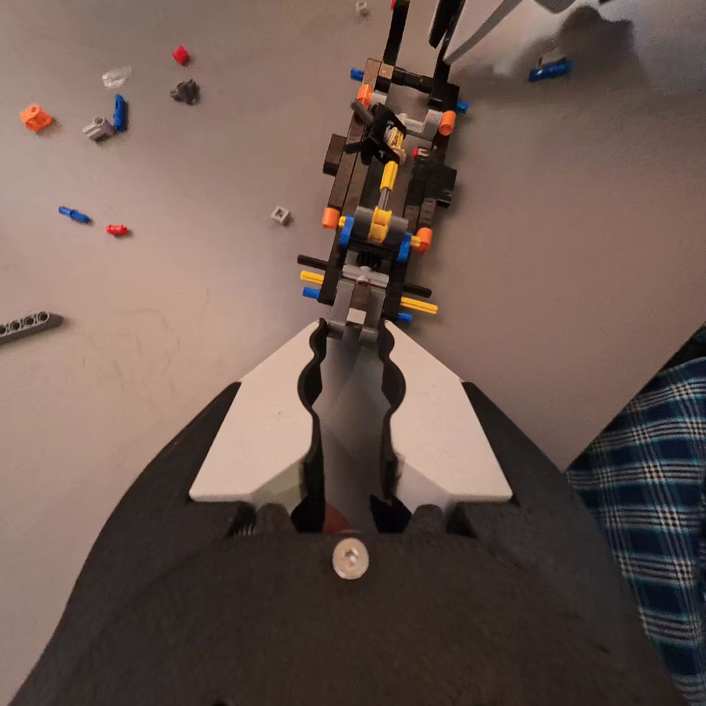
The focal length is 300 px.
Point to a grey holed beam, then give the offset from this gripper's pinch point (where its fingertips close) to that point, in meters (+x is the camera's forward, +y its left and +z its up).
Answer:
[28, 324], offset (0.014, 0.182, 0.000)

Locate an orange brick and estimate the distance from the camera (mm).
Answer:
(36, 117), 190 mm

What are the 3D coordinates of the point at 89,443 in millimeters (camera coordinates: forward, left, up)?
(160, 143, -49)

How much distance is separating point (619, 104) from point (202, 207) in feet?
0.856

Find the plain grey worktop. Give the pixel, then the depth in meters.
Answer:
(191, 382), 0.163 meters

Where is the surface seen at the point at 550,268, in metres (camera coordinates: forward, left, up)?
(0.164, -0.110, 0.047)

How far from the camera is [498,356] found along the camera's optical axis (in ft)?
0.518

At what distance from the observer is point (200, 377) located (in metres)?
0.163

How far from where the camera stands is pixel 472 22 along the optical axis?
0.152 meters

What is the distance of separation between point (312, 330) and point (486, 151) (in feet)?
0.524

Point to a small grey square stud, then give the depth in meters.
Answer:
(282,215), 0.176 meters

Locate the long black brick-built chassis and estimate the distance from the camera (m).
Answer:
(385, 183), 0.157 m

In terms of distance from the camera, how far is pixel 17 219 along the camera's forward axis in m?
0.186

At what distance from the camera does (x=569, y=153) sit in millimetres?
176

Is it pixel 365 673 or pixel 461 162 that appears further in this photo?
pixel 461 162

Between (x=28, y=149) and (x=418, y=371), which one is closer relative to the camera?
(x=418, y=371)

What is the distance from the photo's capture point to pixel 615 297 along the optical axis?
16.0 centimetres

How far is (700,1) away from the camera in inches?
7.43

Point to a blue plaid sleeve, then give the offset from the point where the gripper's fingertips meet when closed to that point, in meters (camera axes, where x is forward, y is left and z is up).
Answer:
(657,477), offset (-0.010, -0.146, -0.075)

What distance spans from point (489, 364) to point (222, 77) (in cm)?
25.1

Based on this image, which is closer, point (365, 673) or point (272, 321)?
point (365, 673)

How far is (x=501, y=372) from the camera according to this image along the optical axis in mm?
156

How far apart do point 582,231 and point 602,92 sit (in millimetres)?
95
